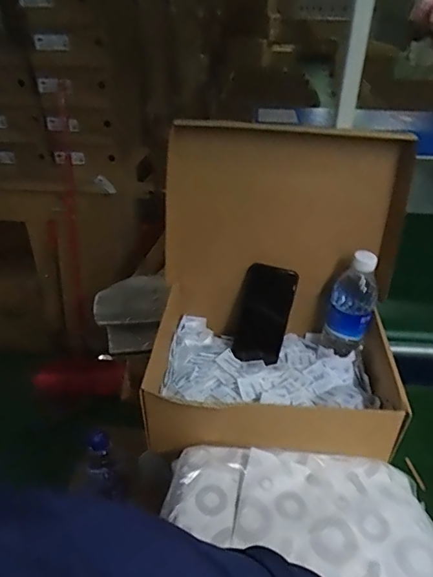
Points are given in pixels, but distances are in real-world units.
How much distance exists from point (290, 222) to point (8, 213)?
0.977m

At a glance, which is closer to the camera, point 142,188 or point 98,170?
point 98,170

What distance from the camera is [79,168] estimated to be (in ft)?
4.727

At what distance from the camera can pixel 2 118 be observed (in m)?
1.271

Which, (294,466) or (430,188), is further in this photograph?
(430,188)

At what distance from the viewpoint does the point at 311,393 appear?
0.655 metres

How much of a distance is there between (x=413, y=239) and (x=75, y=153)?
1.110 metres

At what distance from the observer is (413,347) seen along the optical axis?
86.8 cm

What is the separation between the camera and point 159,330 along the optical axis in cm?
62.6

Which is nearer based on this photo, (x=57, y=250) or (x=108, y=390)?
(x=57, y=250)

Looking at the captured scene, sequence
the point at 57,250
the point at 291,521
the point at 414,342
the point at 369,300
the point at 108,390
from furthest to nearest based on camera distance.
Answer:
the point at 108,390 → the point at 57,250 → the point at 414,342 → the point at 369,300 → the point at 291,521

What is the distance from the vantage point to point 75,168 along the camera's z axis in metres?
1.440

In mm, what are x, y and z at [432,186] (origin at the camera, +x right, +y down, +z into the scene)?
(710, -337, 1481)

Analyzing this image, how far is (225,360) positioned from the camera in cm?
69.6

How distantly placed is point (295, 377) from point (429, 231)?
3.358ft

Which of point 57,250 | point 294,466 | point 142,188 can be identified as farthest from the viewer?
point 142,188

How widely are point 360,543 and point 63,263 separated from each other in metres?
1.252

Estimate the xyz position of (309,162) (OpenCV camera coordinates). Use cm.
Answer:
(12.5, -16.9, 60.7)

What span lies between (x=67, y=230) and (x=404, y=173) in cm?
108.3

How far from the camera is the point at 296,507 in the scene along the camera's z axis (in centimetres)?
50.3

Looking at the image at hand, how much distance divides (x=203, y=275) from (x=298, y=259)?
149 mm

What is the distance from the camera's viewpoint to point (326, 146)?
0.591m

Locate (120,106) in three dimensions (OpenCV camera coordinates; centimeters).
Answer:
(-29.2, -55.4, 137.1)
